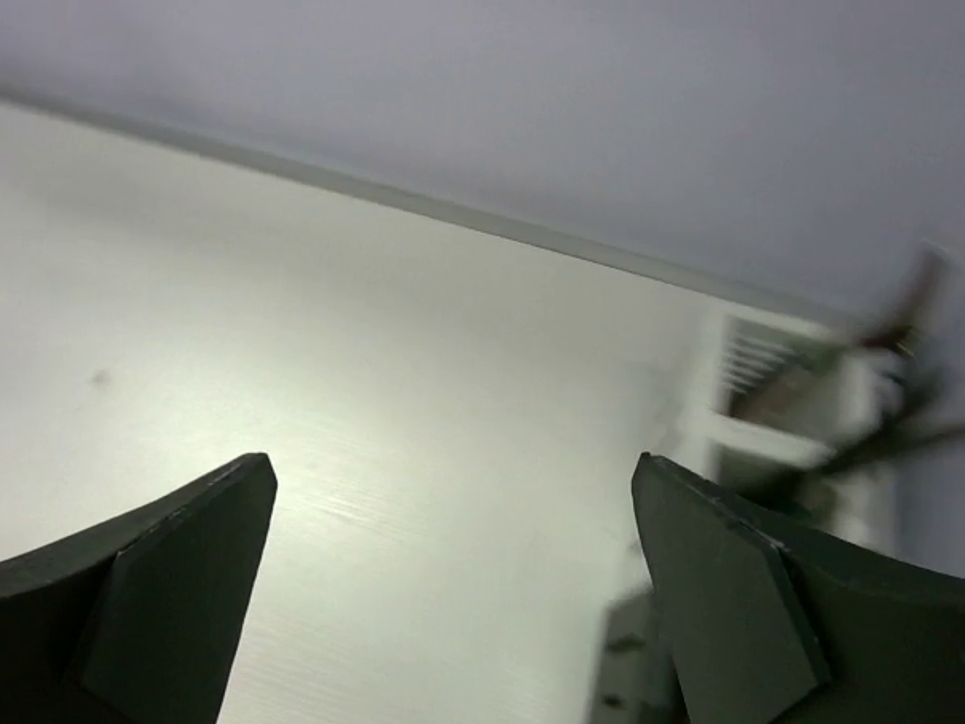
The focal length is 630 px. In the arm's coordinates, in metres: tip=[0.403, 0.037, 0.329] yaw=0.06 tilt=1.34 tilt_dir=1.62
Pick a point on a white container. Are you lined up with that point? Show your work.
White container: pixel (766, 391)
Where the gripper would land if lowered straight down: (447, 627)
Error right in the image ~ 0.224 m
Error up in the image ~ 0.146 m
Image right, in the arm's axes = (cos(yaw), sin(yaw)) = (cos(0.06), sin(0.06)) = (0.998, 0.060)
Image up, in the arm's axes = (-sin(yaw), cos(yaw)) = (-0.060, 0.998)
Move = error right * image right + error up * image up = 0.224 * (0.998, 0.060) + 0.146 * (-0.060, 0.998) = (0.215, 0.159) m
Goal = tip + move = (0.403, 0.037) + (0.215, 0.159) = (0.618, 0.196) m
Length of the move = sqrt(0.215**2 + 0.159**2) = 0.267 m
Lined up (within 0.02 m)? 0.267 >= 0.02, so no
